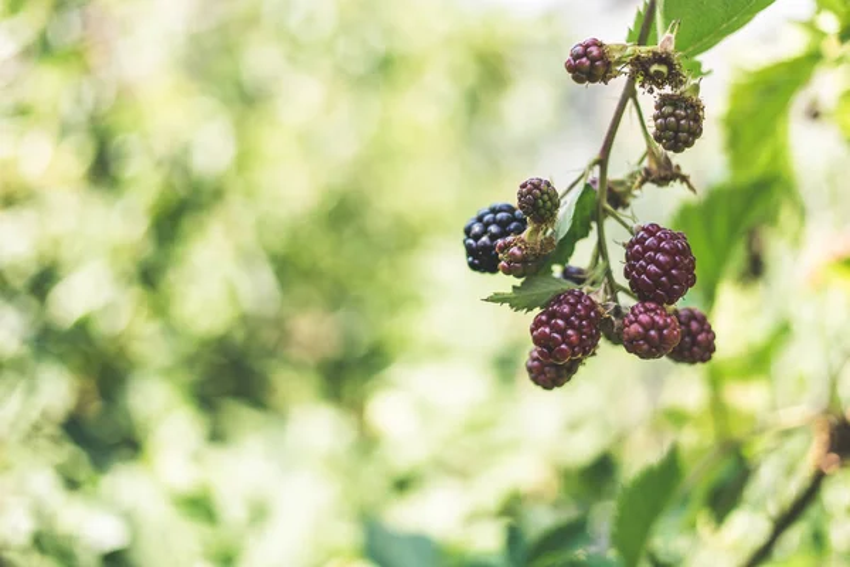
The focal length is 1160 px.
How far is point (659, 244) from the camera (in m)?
0.267
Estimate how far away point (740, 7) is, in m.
0.259
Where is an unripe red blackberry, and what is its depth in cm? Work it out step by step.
Position in the image: (659, 264)
Edge pixels: (646, 224), (673, 302)
Size in the image = √((673 - 646)² + (302 - 224)²) = 83 px
Real size ≈ 1.9 cm
Distance from the camera = focal length · real size / size in the image = 1160 · 1.9 / 83 = 26.6 cm
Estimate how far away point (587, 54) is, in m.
0.254
